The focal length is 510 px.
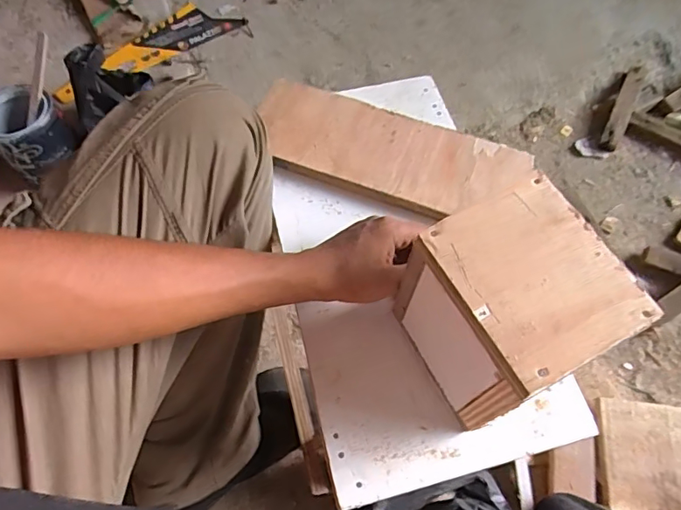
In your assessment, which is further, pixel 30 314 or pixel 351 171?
pixel 351 171

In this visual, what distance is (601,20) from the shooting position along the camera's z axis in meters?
0.980

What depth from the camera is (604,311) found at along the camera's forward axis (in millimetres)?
311

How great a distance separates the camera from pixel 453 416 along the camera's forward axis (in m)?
0.433

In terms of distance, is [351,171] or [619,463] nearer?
[351,171]

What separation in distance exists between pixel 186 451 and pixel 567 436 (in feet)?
1.189

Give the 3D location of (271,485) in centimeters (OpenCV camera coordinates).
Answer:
(-8.8, 29.2, 65.0)

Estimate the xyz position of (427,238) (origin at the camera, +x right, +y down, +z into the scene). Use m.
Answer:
(0.056, -0.010, 0.330)

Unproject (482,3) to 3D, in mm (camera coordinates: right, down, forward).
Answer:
(285, -504, 1022)

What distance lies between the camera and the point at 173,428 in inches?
19.65

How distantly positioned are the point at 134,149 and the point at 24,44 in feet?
2.632

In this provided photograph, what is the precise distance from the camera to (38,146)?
0.727 meters

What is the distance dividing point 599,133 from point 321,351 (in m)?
0.724

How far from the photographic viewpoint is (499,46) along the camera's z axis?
0.954 meters

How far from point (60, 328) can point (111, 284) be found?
3.6 centimetres

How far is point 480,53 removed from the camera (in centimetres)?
94.6

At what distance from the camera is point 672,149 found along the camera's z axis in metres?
0.885

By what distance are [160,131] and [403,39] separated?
69.8 cm

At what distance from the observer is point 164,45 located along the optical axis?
943 mm

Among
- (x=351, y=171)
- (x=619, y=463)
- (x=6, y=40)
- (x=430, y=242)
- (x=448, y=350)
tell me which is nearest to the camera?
(x=430, y=242)

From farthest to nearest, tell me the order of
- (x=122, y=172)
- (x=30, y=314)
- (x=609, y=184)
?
(x=609, y=184) → (x=122, y=172) → (x=30, y=314)

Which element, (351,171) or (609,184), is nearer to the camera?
(351,171)

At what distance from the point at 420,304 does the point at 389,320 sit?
0.039 m
